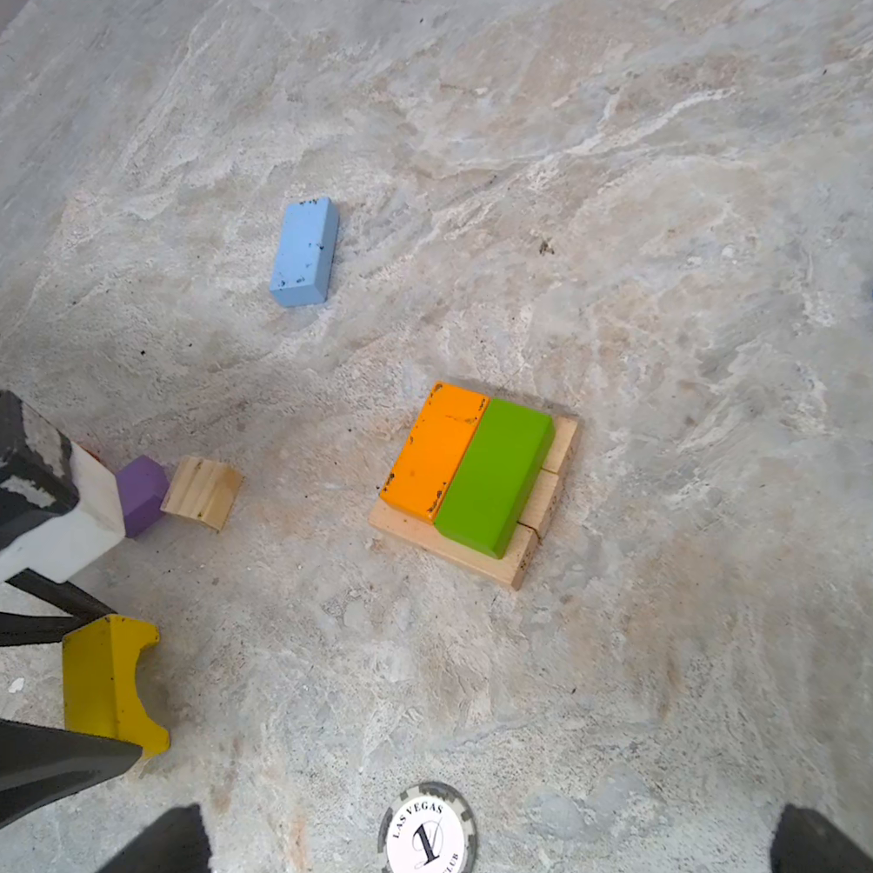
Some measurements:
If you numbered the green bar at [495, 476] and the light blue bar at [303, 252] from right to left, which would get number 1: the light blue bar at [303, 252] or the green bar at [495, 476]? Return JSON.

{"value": "the green bar"}

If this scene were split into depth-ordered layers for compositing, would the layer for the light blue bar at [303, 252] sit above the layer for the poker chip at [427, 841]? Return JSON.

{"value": "no"}

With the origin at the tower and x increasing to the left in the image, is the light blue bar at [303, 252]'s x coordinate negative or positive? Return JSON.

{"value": "positive"}

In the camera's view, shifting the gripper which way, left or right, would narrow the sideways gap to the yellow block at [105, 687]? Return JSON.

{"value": "left"}

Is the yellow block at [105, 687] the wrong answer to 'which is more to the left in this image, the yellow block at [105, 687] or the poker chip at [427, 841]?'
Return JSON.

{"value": "no"}

